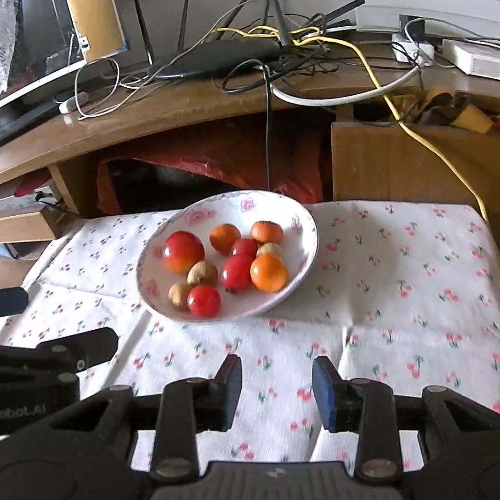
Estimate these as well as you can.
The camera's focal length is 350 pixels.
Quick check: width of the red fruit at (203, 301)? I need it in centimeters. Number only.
2.8
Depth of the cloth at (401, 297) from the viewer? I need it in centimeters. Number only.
28.9
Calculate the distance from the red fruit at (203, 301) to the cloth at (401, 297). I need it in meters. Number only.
0.168
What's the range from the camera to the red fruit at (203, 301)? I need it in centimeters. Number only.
28.2
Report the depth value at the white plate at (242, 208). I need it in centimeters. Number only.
37.9
